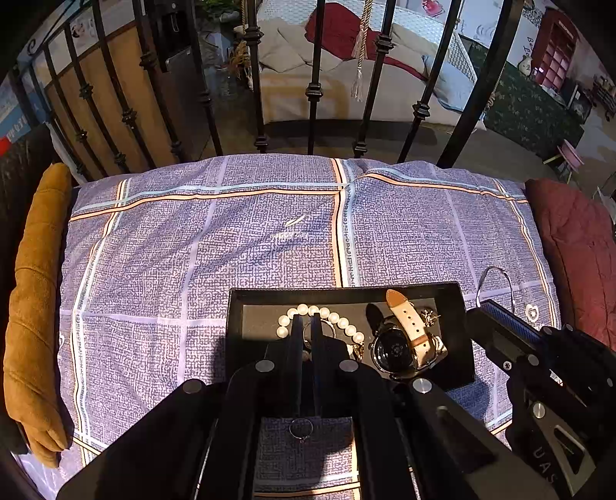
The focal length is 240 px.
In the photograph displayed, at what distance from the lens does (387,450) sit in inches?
1.67

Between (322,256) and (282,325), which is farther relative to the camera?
(322,256)

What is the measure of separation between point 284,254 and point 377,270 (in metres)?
0.09

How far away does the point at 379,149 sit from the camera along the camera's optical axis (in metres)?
1.10

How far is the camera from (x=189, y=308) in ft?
0.65

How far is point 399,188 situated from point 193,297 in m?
0.27

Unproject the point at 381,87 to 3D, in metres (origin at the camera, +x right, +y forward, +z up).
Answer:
(0.303, 0.745, 0.706)

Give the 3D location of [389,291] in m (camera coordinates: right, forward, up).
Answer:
(0.063, 0.174, -0.025)

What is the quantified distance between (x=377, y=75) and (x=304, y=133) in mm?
823

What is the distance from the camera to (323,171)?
289 millimetres

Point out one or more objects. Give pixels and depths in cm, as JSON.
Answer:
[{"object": "checked bed cover", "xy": [192, 250], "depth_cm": 22.0}]

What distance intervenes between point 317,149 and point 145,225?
99.1cm

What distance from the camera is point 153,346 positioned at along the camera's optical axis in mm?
174

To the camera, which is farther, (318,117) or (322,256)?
(318,117)

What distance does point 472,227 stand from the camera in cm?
25.5

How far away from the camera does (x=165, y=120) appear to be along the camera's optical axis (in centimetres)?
40.5

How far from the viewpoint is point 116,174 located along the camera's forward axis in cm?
53.0

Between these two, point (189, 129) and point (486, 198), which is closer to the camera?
point (486, 198)
